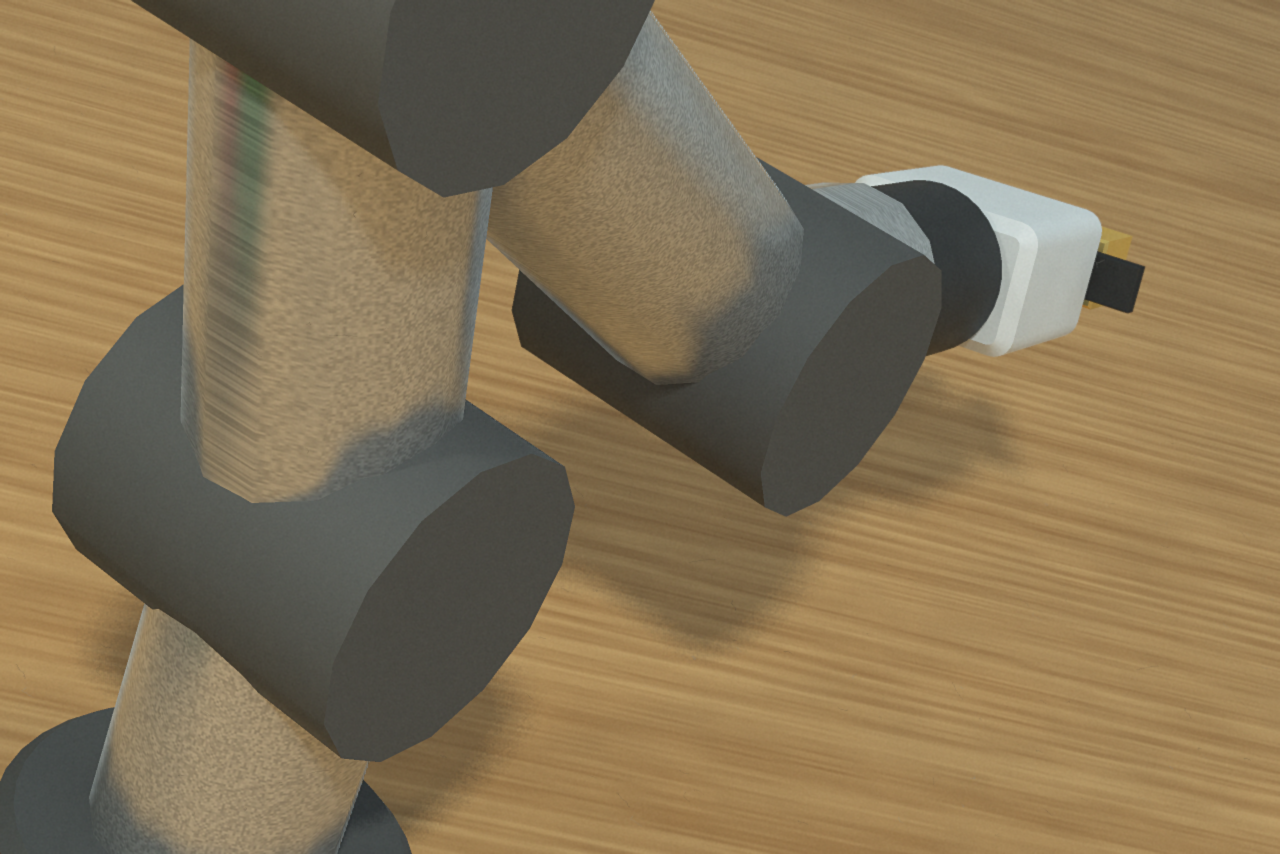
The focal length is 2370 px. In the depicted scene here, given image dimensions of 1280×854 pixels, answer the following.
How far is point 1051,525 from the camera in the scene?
3.130 feet

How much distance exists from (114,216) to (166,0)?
0.509m

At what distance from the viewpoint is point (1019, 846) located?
29.24 inches

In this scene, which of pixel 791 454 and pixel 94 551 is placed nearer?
pixel 94 551

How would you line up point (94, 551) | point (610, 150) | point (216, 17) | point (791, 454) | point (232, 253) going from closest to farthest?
point (216, 17), point (232, 253), point (610, 150), point (94, 551), point (791, 454)

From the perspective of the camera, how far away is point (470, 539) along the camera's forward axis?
0.499 m

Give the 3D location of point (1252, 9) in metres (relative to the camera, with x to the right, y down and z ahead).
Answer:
(0.499, -0.340, 1.933)

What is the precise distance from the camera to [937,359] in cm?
106.5

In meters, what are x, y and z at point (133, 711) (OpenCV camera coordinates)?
(-0.114, 0.064, 0.534)

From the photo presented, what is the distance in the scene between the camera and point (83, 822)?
21.80 inches

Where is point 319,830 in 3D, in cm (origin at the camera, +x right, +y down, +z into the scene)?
(-7.4, 9.3, 54.5)

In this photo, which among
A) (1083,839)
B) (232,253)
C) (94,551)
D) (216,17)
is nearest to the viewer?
(216,17)

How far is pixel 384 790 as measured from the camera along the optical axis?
66.0cm

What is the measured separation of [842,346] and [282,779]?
0.178m

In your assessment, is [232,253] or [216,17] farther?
[232,253]

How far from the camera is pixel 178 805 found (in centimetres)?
53.1

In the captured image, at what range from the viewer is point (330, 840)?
55.3 cm

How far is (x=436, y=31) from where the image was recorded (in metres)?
0.392

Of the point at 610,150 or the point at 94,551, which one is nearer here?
the point at 610,150

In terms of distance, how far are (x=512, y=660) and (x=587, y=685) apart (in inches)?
0.97

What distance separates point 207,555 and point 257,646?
2.2 cm

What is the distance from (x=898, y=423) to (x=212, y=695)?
20.38 inches

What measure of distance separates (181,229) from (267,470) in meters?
0.462
